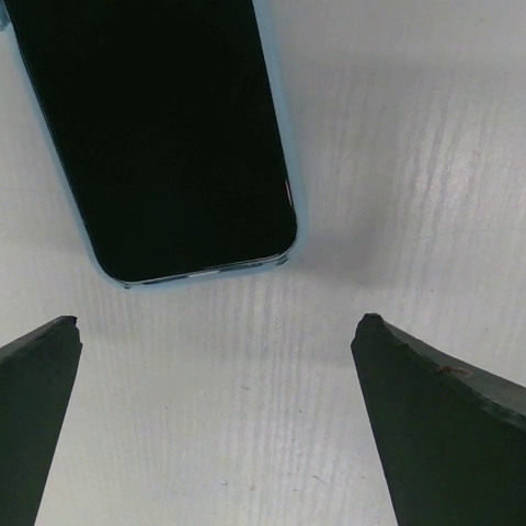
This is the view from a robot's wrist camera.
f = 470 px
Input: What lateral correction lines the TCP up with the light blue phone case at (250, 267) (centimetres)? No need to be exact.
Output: right by 1 cm
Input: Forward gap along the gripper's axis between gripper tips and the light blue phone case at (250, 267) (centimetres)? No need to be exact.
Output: roughly 2 cm
